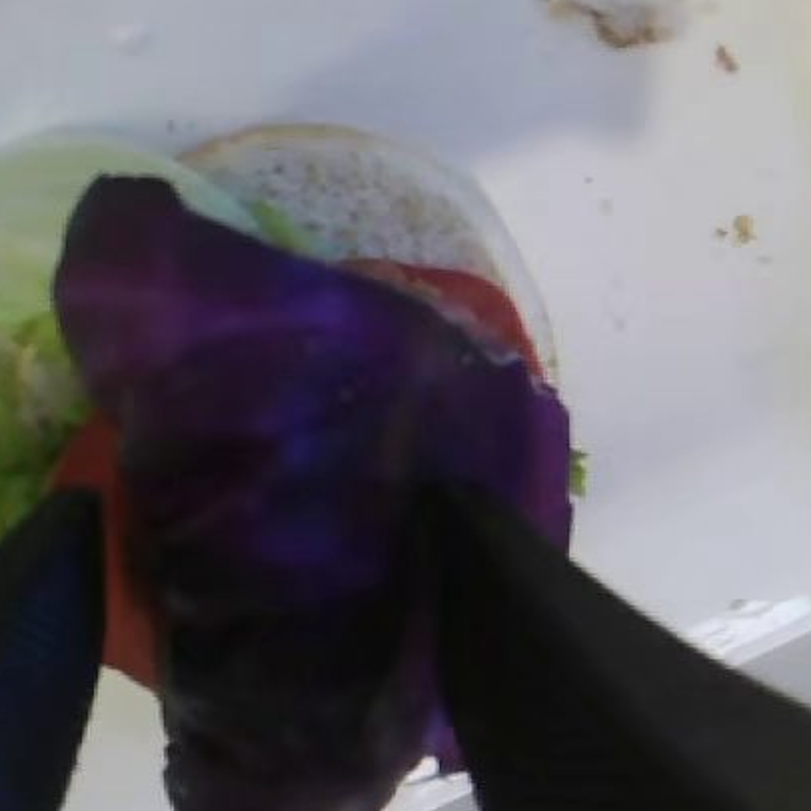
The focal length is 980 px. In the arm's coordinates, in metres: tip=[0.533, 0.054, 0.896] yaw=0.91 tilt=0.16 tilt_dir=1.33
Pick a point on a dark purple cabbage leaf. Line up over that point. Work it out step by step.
Dark purple cabbage leaf: at (286, 396)
Spot straight below the gripper: (272, 556)
Gap right in the image: about 0.000 m
Gap up in the image: about 0.025 m
Image right, in the arm's axes = (cos(yaw), sin(yaw)) = (cos(0.91), sin(0.91)) = (0.614, 0.790)
Image up, in the arm's axes = (-sin(yaw), cos(yaw)) = (-0.790, 0.614)
Move = gap right * image right + gap up * image up = 0.000 * (0.614, 0.790) + 0.025 * (-0.790, 0.614) = (-0.020, 0.015) m
New position = tip + move = (0.533, 0.054) + (-0.020, 0.015) = (0.513, 0.069) m
Length of the move = sqrt((-0.020)^2 + 0.015^2) = 0.025 m
Lined up before the move (within 0.02 m)? 0.025 >= 0.02, so no
